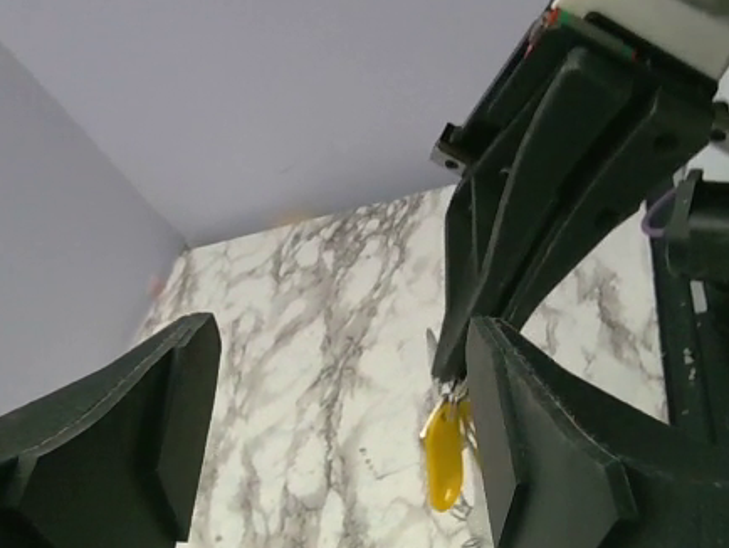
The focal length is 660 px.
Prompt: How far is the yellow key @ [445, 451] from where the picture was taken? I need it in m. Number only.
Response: 0.257

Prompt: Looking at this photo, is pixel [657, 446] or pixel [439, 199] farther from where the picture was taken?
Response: pixel [439, 199]

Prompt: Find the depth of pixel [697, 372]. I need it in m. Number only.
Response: 0.536

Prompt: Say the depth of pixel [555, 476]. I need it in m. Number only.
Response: 0.084

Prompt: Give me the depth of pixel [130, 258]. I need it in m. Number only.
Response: 0.991

